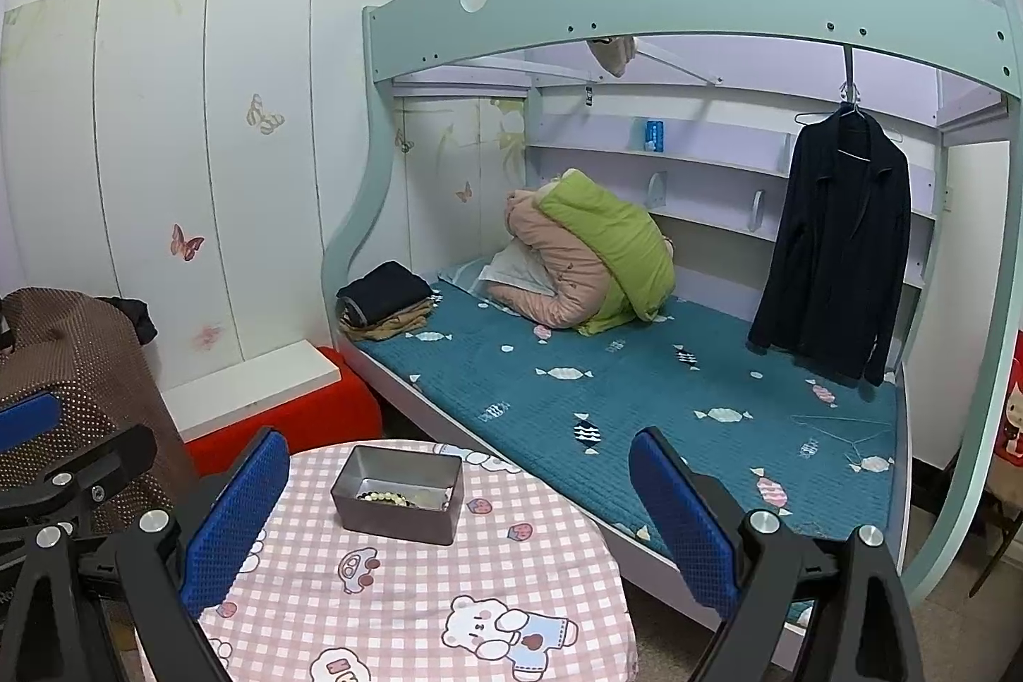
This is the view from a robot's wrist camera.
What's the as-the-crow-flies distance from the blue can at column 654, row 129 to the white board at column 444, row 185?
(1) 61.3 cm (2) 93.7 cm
2
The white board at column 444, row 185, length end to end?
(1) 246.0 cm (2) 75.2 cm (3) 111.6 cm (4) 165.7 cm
2
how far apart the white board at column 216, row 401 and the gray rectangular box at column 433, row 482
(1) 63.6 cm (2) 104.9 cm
2
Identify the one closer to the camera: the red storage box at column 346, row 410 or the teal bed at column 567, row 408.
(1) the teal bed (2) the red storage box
1
